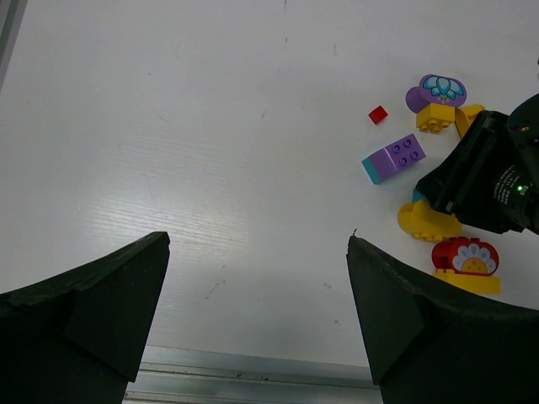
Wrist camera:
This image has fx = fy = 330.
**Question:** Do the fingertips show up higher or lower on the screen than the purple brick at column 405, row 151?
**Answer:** Lower.

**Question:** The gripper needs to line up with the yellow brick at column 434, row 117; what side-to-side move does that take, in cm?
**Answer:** Right by 20.1 cm.

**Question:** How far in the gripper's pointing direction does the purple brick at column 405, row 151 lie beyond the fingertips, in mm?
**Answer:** 200 mm.

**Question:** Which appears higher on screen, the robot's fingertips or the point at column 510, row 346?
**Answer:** The robot's fingertips.

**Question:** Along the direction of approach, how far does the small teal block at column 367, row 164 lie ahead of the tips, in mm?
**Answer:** 206 mm.

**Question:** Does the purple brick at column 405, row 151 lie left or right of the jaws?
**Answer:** Right.

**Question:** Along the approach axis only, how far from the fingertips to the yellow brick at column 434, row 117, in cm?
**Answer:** 24.8 cm.

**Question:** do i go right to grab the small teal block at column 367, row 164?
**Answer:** Yes.

